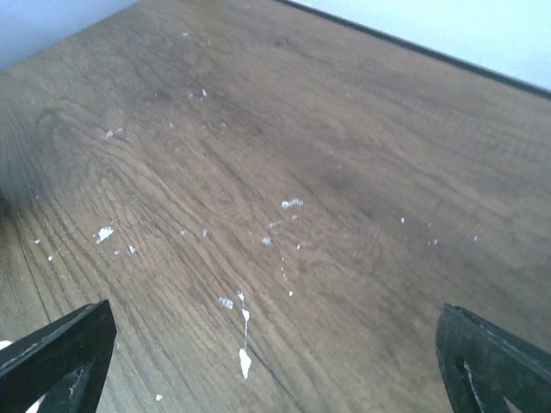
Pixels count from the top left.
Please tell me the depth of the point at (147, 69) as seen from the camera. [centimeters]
52.9 cm
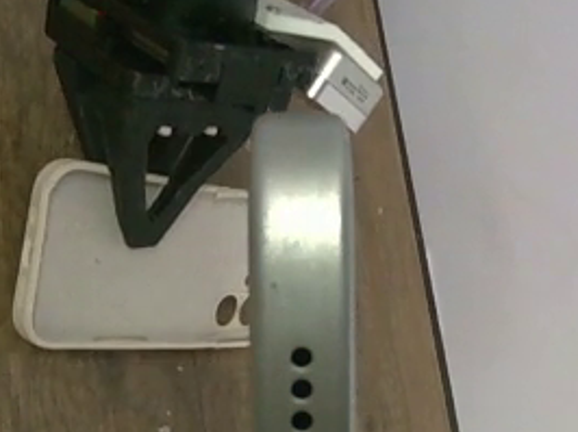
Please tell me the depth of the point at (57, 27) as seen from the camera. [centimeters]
33.3 cm
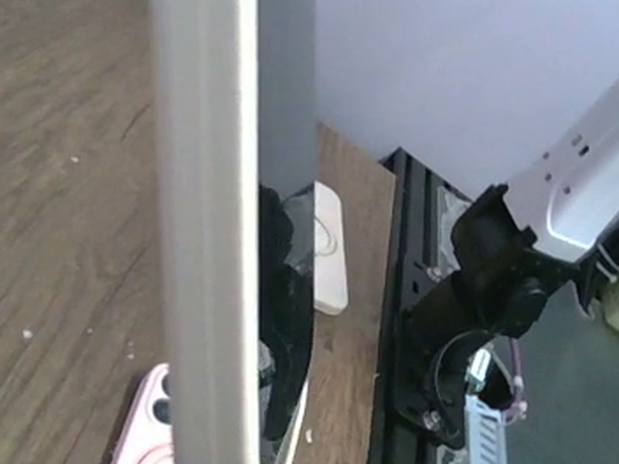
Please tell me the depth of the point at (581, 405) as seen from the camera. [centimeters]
67.4 cm
